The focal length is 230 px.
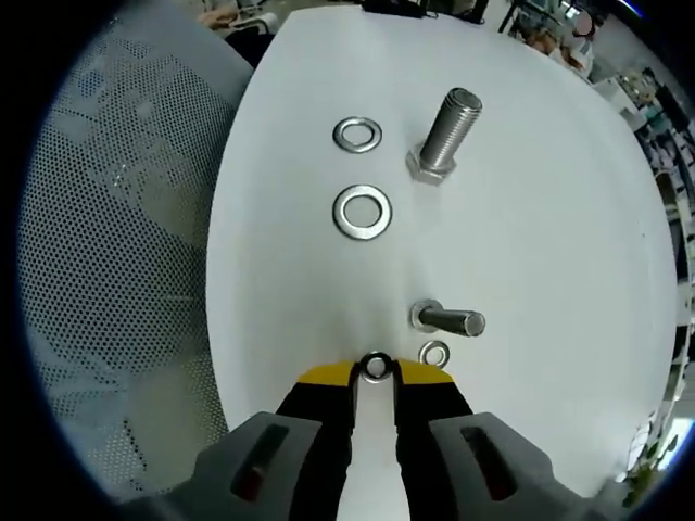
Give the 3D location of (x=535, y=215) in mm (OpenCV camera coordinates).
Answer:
(145, -38, 152)

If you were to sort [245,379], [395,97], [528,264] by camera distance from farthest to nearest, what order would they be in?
[395,97], [528,264], [245,379]

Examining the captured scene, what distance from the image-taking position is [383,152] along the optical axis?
152 mm

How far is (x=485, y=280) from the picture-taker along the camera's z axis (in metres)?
0.14

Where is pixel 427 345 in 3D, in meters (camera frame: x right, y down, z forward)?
(0.038, 0.051, 0.129)

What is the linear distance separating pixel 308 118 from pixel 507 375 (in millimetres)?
248

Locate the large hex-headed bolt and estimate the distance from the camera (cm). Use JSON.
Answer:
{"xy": [446, 132], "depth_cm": 10.4}

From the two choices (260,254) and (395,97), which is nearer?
(260,254)

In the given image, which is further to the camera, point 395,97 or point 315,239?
point 395,97

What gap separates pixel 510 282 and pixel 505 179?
0.278 feet

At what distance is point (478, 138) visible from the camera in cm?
16.1

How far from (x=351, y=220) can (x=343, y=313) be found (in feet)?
0.18

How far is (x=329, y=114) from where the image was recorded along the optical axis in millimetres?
157

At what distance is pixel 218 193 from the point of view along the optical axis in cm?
14.0

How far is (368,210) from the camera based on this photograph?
143mm

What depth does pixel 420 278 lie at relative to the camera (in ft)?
0.45

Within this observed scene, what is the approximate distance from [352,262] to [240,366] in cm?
9.9

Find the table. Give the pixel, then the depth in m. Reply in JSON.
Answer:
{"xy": [543, 217], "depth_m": 0.152}

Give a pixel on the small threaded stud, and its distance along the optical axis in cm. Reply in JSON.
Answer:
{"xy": [447, 319], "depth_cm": 8.8}

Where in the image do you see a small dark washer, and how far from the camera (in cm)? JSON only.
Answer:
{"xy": [375, 367], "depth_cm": 12.6}

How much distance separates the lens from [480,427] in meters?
0.05
